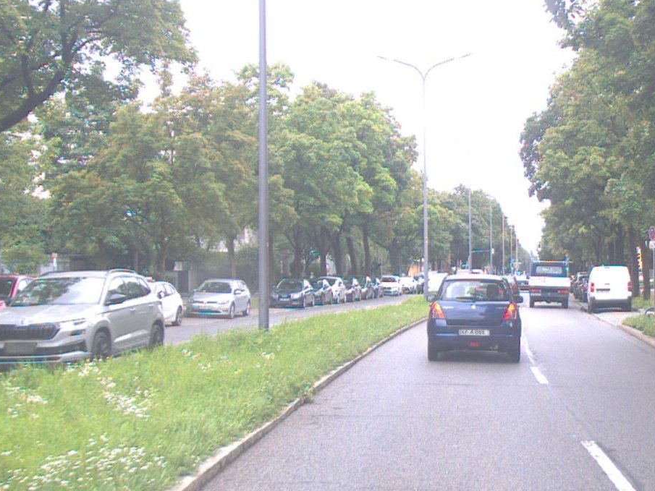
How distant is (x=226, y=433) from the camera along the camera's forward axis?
32.2ft

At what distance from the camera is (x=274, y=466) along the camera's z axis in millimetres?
9160

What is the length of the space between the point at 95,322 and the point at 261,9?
5.55 metres

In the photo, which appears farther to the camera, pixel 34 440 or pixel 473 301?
pixel 473 301

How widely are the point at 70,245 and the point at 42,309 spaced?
54.7 meters

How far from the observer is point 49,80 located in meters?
35.3

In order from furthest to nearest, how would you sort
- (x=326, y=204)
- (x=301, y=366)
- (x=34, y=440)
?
(x=326, y=204) → (x=301, y=366) → (x=34, y=440)

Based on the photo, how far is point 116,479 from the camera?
7.04m

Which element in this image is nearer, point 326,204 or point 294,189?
point 294,189

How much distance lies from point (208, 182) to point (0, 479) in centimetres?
3936

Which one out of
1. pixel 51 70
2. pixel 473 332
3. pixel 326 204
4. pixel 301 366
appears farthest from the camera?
pixel 326 204

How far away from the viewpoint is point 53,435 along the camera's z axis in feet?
27.6

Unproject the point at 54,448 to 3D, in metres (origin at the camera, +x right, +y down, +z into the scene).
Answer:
(-1.69, 1.21, 7.55)

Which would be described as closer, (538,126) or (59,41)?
(59,41)

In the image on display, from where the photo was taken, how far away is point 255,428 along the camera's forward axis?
10.6m

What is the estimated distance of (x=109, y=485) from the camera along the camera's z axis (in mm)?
6920

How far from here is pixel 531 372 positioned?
1781cm

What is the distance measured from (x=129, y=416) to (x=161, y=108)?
3647 cm

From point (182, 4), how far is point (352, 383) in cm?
1952

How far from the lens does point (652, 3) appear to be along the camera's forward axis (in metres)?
19.7

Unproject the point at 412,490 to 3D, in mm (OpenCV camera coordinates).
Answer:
(583, 1620, 8056)

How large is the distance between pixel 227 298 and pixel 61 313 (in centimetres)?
2783

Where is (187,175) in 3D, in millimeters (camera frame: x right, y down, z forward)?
(-5818, -2824, 50435)
